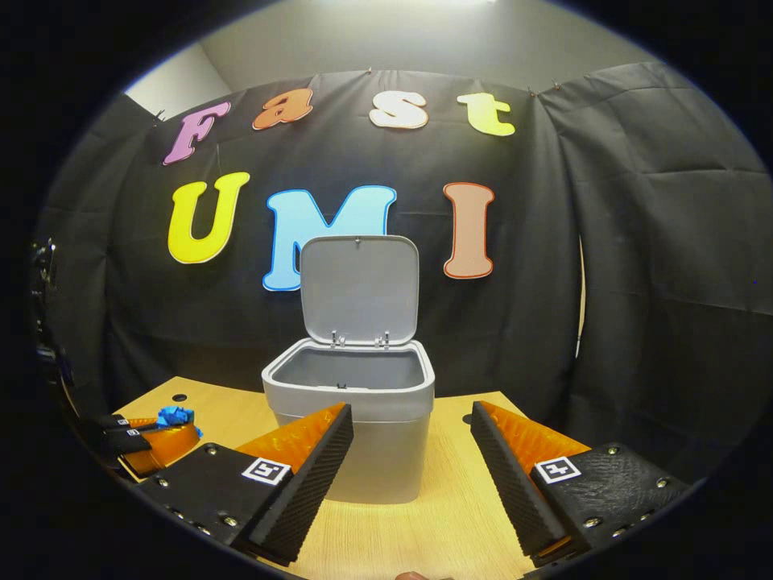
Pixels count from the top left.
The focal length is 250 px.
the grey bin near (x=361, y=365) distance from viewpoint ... 41.1cm
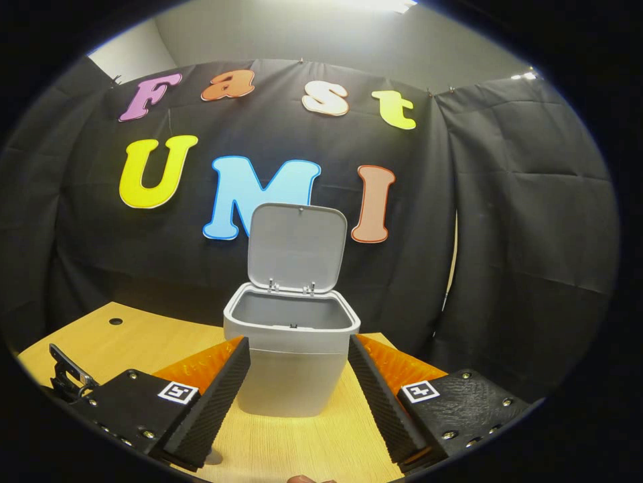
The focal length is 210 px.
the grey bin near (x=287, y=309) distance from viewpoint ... 43.6cm
